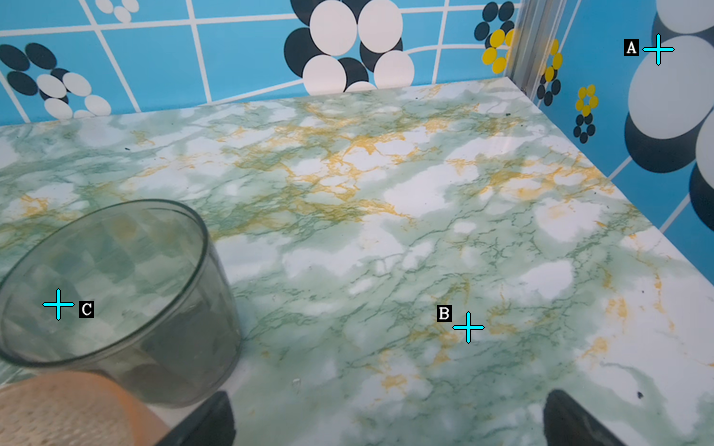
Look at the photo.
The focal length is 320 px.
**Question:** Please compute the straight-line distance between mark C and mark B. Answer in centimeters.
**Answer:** 19.8

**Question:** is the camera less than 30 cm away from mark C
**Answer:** Yes.

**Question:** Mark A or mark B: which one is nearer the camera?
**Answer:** mark B

